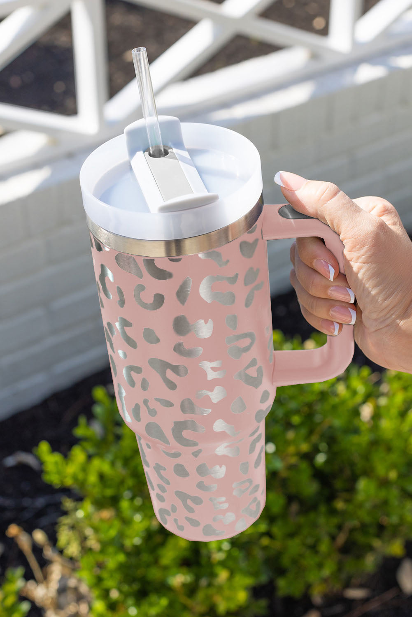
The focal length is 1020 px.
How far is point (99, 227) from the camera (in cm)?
54.1
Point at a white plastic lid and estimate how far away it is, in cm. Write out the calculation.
Position in the image: (213, 169)
Edge pixels: (83, 200), (260, 171)
Size in the image = sqrt((260 - 83)^2 + (200 - 171)^2) = 179 px
Actual size: about 9.8 cm
Depth = focal length * actual size / size in the image = 1020 * 9.8 / 179 = 55.8 cm
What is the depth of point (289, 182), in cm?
60.3
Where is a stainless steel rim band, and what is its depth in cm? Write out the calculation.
Position in the image: (180, 242)
Edge pixels: (102, 244), (254, 224)
Size in the image = sqrt((254 - 102)^2 + (244 - 224)^2) = 153 px
Actual size: about 8.0 cm
Depth = focal length * actual size / size in the image = 1020 * 8.0 / 153 = 53.3 cm
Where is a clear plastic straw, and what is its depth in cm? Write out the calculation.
Position in the image: (147, 102)
Edge pixels: (138, 47), (159, 156)
Size in the image = sqrt((159 - 138)^2 + (156 - 47)^2) = 111 px
Actual size: about 5.9 cm
Depth = focal length * actual size / size in the image = 1020 * 5.9 / 111 = 54.2 cm
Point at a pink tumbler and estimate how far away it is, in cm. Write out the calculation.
Position in the image: (194, 313)
Edge pixels: (166, 116), (222, 535)
Size in the image = sqrt((222 - 166)^2 + (535 - 116)^2) = 423 px
Actual size: about 23.7 cm
Depth = focal length * actual size / size in the image = 1020 * 23.7 / 423 = 57.1 cm
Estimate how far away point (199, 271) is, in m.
0.54
